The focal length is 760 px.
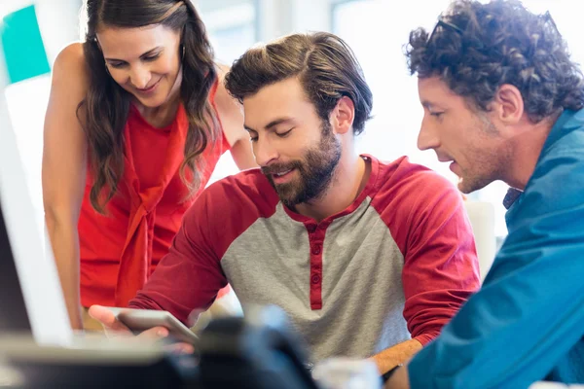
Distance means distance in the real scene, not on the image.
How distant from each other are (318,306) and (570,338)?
64cm

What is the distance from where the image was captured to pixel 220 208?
165 centimetres

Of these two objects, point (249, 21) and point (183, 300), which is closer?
point (183, 300)

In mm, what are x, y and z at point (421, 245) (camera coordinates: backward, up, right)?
(-1431, -96, 245)

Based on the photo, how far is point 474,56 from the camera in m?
1.17

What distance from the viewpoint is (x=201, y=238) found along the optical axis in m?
1.64

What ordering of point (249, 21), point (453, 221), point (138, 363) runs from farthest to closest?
point (249, 21), point (453, 221), point (138, 363)

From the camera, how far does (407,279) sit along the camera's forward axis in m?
1.42

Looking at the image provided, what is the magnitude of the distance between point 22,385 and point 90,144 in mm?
1439

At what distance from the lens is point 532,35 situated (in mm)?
1173

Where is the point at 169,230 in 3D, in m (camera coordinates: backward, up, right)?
(-1.95, -0.09, -0.31)

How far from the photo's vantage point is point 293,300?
154cm

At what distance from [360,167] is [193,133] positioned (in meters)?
0.45

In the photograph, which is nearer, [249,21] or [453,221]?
[453,221]

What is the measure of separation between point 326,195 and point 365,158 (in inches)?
5.3

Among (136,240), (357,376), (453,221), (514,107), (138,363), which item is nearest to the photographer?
(138,363)

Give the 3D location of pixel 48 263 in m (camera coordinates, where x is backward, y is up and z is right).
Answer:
(-0.55, -0.05, -0.18)

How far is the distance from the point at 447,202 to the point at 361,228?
0.18m

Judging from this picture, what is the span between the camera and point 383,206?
1.54 m

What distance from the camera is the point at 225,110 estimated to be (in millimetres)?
1956

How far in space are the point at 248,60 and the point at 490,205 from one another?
627mm

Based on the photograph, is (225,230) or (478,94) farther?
(225,230)

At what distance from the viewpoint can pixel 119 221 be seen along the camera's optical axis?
193 cm
